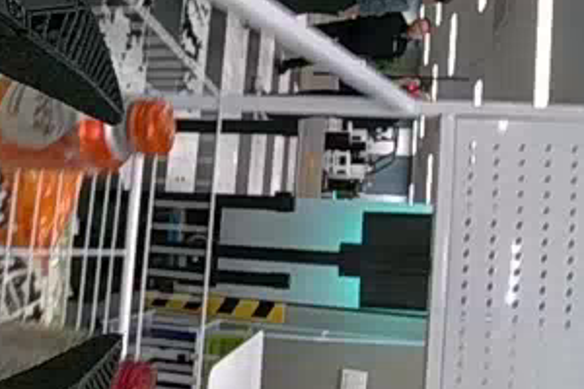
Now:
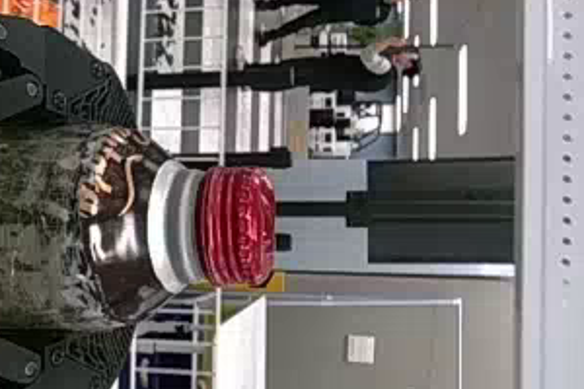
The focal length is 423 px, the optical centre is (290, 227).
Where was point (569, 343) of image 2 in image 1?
out of view
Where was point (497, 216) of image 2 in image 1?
hidden
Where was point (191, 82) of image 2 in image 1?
[207, 127]
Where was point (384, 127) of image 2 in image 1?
[400, 150]
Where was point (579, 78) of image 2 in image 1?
[477, 240]
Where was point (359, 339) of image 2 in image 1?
[352, 373]
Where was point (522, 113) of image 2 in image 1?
[434, 263]
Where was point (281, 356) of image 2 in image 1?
[277, 385]
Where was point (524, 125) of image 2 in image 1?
[435, 272]
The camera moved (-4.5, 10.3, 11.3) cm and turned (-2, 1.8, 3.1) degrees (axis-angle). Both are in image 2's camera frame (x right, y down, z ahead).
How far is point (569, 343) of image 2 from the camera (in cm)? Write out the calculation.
In image 1: out of view, so can't triangulate
Estimated depth ≈ 32.0 cm
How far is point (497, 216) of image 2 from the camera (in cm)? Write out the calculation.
In image 1: hidden, so can't triangulate
Estimated depth ≈ 119.7 cm
